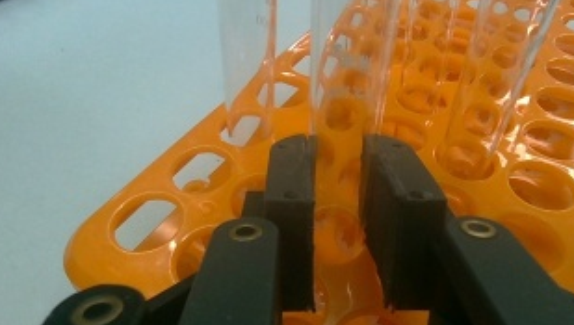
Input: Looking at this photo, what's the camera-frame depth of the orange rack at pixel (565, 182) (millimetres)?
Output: The orange rack at pixel (565, 182) sits about 113 millimetres away.
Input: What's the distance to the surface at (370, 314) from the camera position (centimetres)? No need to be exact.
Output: I'd estimate 8 centimetres.
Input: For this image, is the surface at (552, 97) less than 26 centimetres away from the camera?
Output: yes
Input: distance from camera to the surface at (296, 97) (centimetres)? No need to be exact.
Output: The camera is 15 centimetres from the surface at (296, 97).
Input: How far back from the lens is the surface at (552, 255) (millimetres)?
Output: Depth: 98 millimetres.
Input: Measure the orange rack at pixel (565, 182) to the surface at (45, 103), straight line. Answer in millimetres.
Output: I'd say 250 millimetres.
